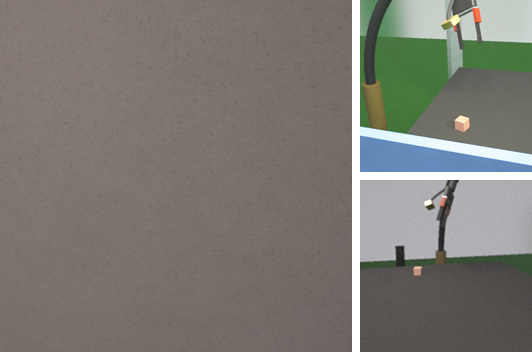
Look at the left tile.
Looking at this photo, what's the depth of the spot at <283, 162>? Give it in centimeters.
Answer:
37.4cm
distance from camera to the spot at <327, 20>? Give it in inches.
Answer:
13.1in
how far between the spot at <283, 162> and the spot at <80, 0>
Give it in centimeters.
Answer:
17.3cm
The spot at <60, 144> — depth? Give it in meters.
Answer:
0.411m
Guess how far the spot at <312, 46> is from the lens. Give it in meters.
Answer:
0.340m
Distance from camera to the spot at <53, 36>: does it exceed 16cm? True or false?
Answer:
True
